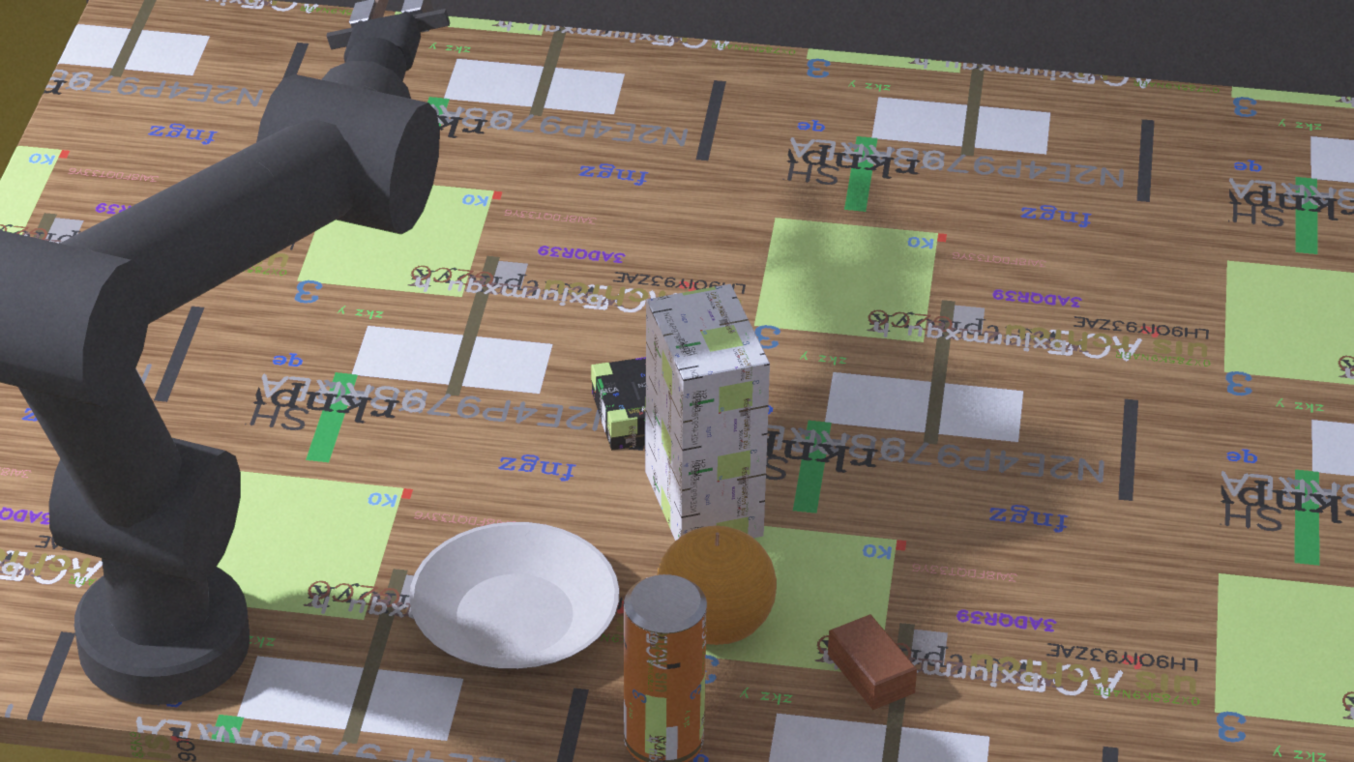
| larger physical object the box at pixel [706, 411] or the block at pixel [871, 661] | the box |
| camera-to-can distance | 7.0 feet |
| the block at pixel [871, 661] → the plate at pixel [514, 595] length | 0.9 feet |
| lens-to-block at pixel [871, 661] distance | 7.3 feet |
